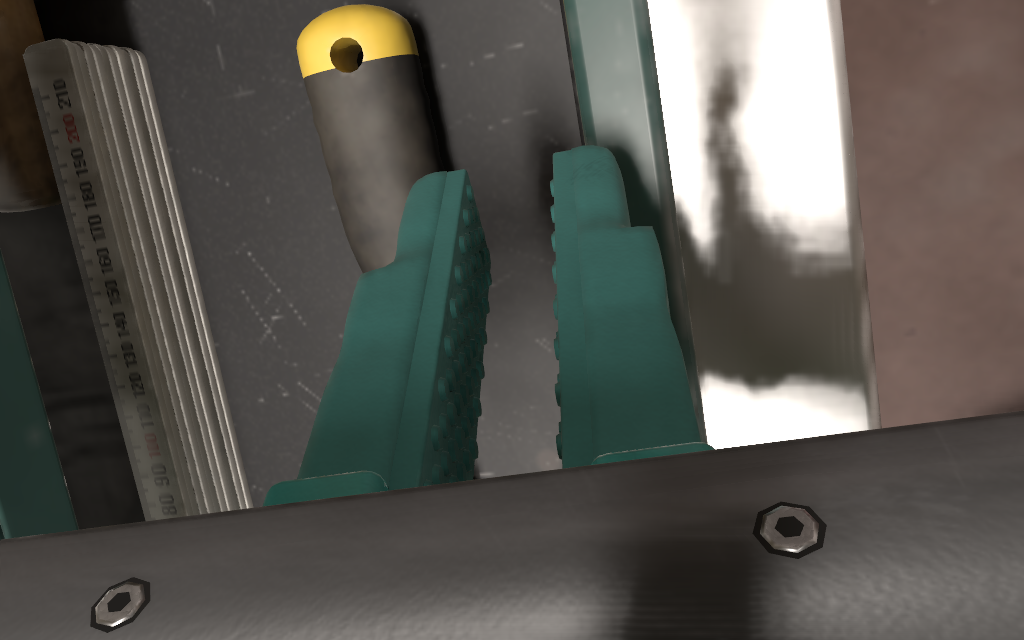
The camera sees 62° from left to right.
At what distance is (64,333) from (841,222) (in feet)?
0.88

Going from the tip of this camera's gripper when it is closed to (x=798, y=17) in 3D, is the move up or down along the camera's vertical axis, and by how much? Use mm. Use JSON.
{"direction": "up", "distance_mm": 35}

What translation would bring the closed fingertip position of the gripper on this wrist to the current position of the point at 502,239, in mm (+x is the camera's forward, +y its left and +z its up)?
(106, 4, 5)

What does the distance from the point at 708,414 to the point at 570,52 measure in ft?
0.27

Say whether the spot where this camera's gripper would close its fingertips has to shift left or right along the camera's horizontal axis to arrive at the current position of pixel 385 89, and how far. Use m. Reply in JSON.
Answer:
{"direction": "left", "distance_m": 0.035}

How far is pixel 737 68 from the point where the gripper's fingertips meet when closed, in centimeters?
5.0

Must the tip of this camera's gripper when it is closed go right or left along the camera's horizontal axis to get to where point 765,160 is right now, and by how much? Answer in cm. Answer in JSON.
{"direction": "right", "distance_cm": 4.7}

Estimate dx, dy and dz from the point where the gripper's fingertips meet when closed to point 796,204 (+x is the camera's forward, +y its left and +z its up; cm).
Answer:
(1.1, -5.3, 0.2)

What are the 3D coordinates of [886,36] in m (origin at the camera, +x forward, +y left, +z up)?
(0.975, -0.430, 0.325)

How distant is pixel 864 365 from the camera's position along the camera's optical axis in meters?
0.17

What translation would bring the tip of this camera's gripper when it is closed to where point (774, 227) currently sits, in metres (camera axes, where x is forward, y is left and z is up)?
(0.013, -0.049, -0.002)

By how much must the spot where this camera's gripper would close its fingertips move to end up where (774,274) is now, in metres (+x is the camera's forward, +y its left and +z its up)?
(0.014, -0.050, -0.011)

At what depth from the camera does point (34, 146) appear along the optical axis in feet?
0.87

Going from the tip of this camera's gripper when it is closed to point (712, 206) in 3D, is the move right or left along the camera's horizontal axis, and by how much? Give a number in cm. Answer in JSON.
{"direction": "right", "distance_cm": 3.8}

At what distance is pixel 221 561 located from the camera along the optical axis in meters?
0.07

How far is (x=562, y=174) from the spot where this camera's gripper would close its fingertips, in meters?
0.02

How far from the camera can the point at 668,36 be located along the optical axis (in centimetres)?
16.1

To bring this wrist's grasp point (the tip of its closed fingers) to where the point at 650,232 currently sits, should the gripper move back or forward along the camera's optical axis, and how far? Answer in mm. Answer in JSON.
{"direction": "back", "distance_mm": 35}

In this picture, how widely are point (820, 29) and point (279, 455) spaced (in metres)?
0.22

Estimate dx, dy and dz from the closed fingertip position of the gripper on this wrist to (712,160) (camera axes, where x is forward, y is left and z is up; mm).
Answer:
(13, -37, 11)
